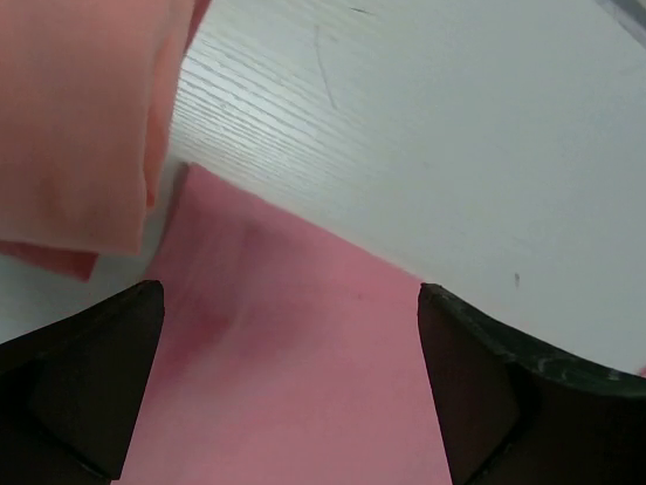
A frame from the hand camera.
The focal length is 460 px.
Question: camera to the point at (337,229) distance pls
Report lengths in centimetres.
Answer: 24.7

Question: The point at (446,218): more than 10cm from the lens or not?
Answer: yes

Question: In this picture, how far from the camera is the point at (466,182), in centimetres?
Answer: 27.2

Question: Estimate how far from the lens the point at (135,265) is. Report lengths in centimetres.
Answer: 21.2

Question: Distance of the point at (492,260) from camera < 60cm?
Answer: yes

